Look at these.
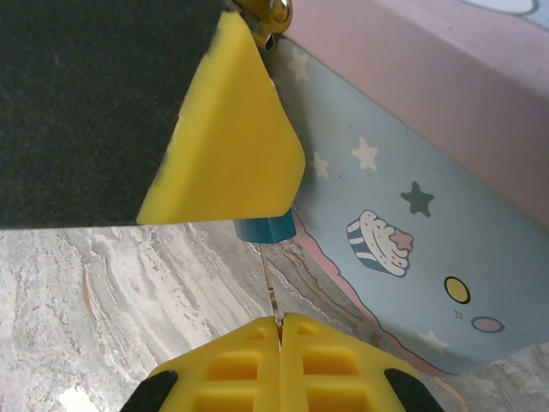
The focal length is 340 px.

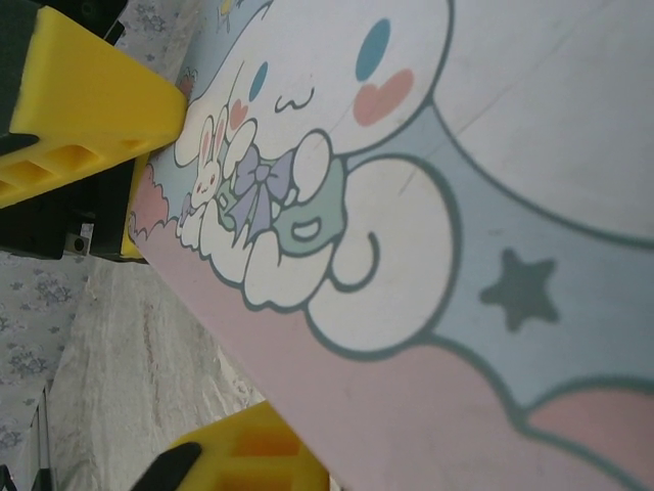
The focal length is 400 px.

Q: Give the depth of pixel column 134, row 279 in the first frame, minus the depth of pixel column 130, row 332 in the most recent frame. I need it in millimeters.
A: -196
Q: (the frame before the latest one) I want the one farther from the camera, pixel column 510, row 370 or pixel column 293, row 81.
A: pixel column 510, row 370
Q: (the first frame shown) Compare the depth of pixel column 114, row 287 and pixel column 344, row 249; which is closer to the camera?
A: pixel column 344, row 249
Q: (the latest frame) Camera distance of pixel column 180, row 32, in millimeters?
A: 537
